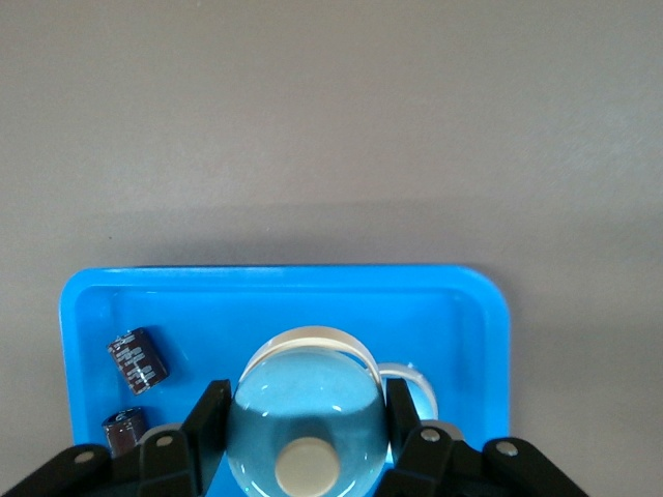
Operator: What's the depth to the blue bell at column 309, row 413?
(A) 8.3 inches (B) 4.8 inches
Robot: (B) 4.8 inches
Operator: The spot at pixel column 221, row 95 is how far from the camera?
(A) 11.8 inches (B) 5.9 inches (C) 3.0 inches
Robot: (A) 11.8 inches
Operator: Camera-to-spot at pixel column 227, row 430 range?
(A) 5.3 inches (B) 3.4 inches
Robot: (A) 5.3 inches
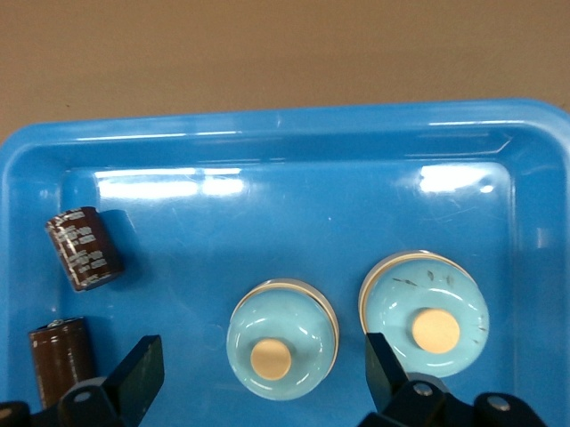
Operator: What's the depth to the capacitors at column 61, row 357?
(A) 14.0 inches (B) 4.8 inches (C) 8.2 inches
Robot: (C) 8.2 inches
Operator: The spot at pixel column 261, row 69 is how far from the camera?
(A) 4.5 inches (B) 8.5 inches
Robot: (B) 8.5 inches
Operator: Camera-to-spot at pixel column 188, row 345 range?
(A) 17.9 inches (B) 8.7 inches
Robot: (B) 8.7 inches
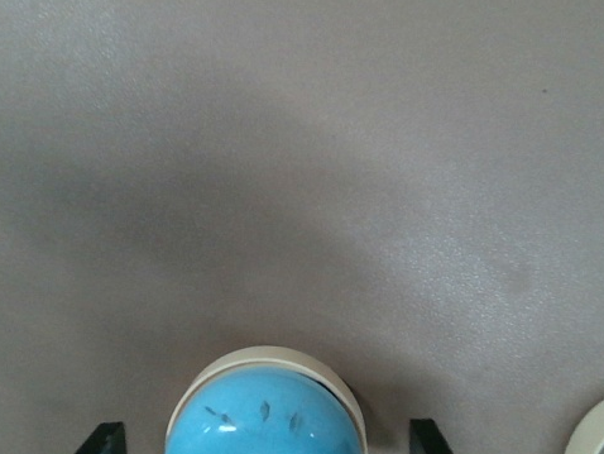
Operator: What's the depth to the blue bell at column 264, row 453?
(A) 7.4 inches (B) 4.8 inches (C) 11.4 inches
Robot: (B) 4.8 inches
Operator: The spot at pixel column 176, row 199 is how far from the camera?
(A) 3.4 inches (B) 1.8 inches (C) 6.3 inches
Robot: (C) 6.3 inches
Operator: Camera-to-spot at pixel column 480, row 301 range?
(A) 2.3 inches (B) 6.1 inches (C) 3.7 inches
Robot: (B) 6.1 inches
